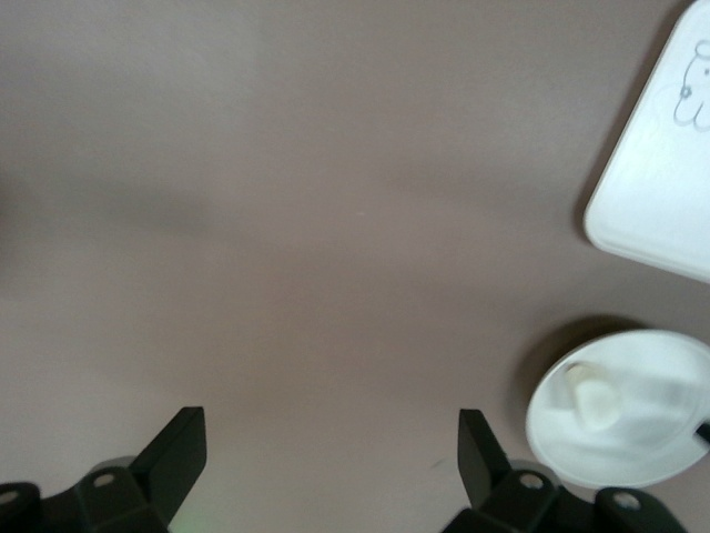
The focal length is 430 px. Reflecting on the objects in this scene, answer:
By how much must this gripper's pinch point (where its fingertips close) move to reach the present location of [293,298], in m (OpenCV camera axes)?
(-0.055, -0.035, 0.269)

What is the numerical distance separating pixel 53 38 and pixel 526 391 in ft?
1.834

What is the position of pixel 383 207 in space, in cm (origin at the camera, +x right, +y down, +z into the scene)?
(2.3, -6.0, 40.2)

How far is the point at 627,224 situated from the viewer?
1.331 feet

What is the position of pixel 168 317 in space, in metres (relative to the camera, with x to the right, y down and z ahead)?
(-0.196, 0.047, 0.440)

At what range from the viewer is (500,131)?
378 mm

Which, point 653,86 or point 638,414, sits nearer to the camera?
point 653,86

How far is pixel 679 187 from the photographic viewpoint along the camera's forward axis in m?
0.393

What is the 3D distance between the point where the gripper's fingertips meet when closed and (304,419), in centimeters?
34.1

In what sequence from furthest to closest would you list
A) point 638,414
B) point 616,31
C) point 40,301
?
1. point 638,414
2. point 40,301
3. point 616,31

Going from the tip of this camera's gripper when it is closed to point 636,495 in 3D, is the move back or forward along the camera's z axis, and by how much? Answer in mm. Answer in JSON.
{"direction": "back", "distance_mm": 69}

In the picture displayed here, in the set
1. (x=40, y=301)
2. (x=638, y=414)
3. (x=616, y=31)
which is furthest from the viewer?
(x=638, y=414)

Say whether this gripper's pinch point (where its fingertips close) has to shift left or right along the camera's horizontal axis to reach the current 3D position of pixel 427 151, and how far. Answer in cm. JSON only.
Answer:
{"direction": "right", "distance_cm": 7.2}

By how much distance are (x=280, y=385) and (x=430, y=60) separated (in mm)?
353

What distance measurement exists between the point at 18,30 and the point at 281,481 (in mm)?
514

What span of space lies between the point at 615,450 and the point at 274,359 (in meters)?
0.403

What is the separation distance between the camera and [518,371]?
46.6 cm

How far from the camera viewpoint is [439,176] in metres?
0.392

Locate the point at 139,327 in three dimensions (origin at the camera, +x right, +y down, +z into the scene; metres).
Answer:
(-0.228, 0.058, 0.444)

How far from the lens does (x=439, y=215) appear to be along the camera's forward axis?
0.405 metres

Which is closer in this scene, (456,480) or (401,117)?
(401,117)

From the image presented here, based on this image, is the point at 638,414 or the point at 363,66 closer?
the point at 363,66

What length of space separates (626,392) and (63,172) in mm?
615

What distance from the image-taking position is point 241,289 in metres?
0.430

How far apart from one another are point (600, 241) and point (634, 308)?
0.089m

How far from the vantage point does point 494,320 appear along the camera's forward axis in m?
0.444

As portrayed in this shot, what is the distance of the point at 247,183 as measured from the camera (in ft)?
1.291
